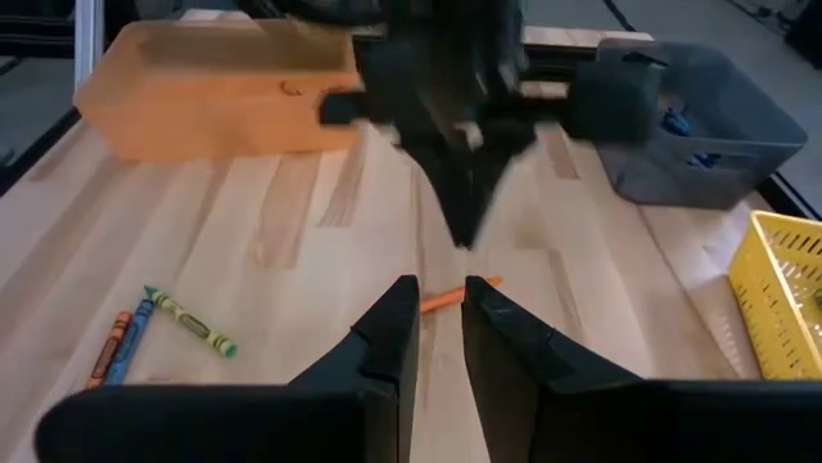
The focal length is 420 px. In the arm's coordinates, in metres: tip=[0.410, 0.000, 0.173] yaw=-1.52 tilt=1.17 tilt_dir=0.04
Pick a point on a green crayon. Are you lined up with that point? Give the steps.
Green crayon: pixel (218, 341)
Going straight down, the gripper lands: below the picture
Offset right in the picture ~ -0.133 m
Offset up in the picture ~ 0.086 m
Picture right, in the arm's axes = (cos(yaw), sin(yaw)) = (cos(-1.52), sin(-1.52)) = (0.051, -0.999)
Picture up, in the arm's axes = (-sin(yaw), cos(yaw)) = (0.999, 0.051)
Move = offset right * picture right + offset up * picture up = -0.133 * (0.051, -0.999) + 0.086 * (0.999, 0.051) = (0.079, 0.137) m
New position = tip + move = (0.410, 0.000) + (0.079, 0.137) = (0.489, 0.137) m
Length of the move = sqrt(0.079**2 + 0.137**2) = 0.158 m
Lined up (within 0.02 m)? 0.158 >= 0.02, so no
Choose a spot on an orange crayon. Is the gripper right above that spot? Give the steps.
Orange crayon: pixel (123, 317)
Going straight down, the gripper lands: below the picture
Offset right in the picture ~ -0.203 m
Offset up in the picture ~ 0.100 m
Picture right, in the arm's axes = (cos(yaw), sin(yaw)) = (cos(-1.52), sin(-1.52)) = (0.051, -0.999)
Picture up, in the arm's axes = (-sin(yaw), cos(yaw)) = (0.999, 0.051)
Move = offset right * picture right + offset up * picture up = -0.203 * (0.051, -0.999) + 0.100 * (0.999, 0.051) = (0.090, 0.208) m
New position = tip + move = (0.410, 0.000) + (0.090, 0.208) = (0.500, 0.208) m
Length of the move = sqrt(0.090**2 + 0.208**2) = 0.227 m
Lined up (within 0.02 m)? 0.227 >= 0.02, so no
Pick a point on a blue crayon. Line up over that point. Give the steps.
Blue crayon: pixel (118, 371)
Going straight down, the gripper lands: below the picture
Offset right in the picture ~ -0.188 m
Offset up in the picture ~ 0.062 m
Picture right, in the arm's axes = (cos(yaw), sin(yaw)) = (cos(-1.52), sin(-1.52)) = (0.051, -0.999)
Picture up, in the arm's axes = (-sin(yaw), cos(yaw)) = (0.999, 0.051)
Move = offset right * picture right + offset up * picture up = -0.188 * (0.051, -0.999) + 0.062 * (0.999, 0.051) = (0.052, 0.191) m
New position = tip + move = (0.410, 0.000) + (0.052, 0.191) = (0.462, 0.191) m
Length of the move = sqrt(0.052**2 + 0.191**2) = 0.198 m
Lined up to begin with (within 0.02 m)? 0.198 >= 0.02, so no
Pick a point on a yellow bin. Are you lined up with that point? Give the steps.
Yellow bin: pixel (772, 238)
Going straight down, the gripper lands: below the picture
Offset right in the picture ~ 0.278 m
Offset up in the picture ~ 0.165 m
Picture right, in the arm's axes = (cos(yaw), sin(yaw)) = (cos(-1.52), sin(-1.52)) = (0.051, -0.999)
Picture up, in the arm's axes = (-sin(yaw), cos(yaw)) = (0.999, 0.051)
Move = offset right * picture right + offset up * picture up = 0.278 * (0.051, -0.999) + 0.165 * (0.999, 0.051) = (0.179, -0.269) m
New position = tip + move = (0.410, 0.000) + (0.179, -0.269) = (0.589, -0.269) m
Length of the move = sqrt(0.179**2 + (-0.269)**2) = 0.323 m
Lined up (within 0.02 m)? 0.323 >= 0.02, so no
